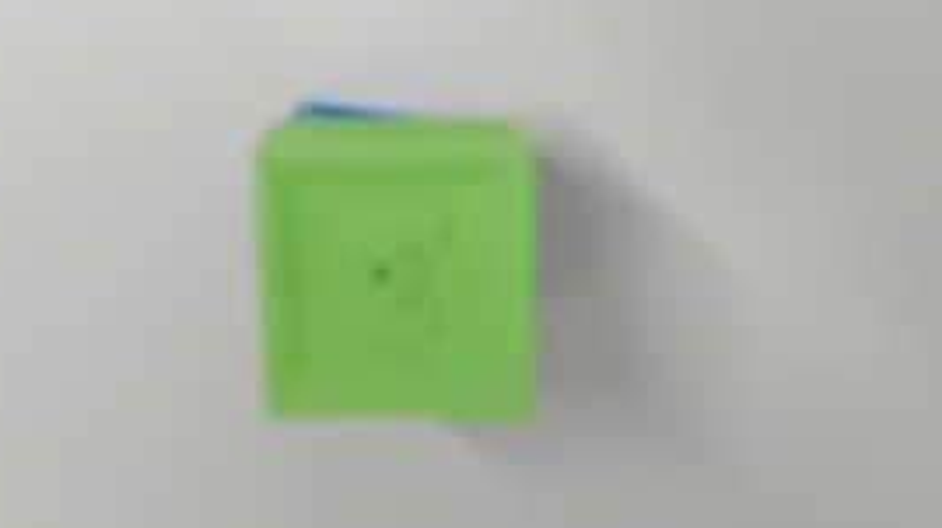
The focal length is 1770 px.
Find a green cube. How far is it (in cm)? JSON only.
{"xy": [390, 218], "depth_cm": 35.3}
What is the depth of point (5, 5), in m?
0.438
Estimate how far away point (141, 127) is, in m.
0.446
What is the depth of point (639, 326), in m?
0.460
